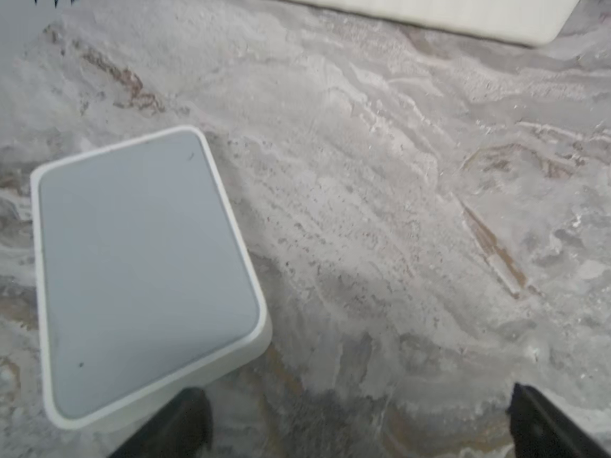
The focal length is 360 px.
What distance separates the surface at <285, 101> from the camera?
a: 0.213 m
b: 0.107 m
a
Distance from camera to the surface at <458, 106>: does it exceed 0.37 m?
a: Yes
b: No
b
What's the depth of the surface at <211, 353> in this frame?
a: 0.073 m
b: 0.023 m
c: 0.041 m
d: 0.130 m
d
Give the depth of the surface at <347, 298> relative to the camera.
a: 0.340 m
b: 0.155 m
c: 0.230 m
d: 0.105 m
b
Relative to the camera, is the surface at <5, 92> nearer than the surface at <578, 205>?
a: No
b: Yes
a
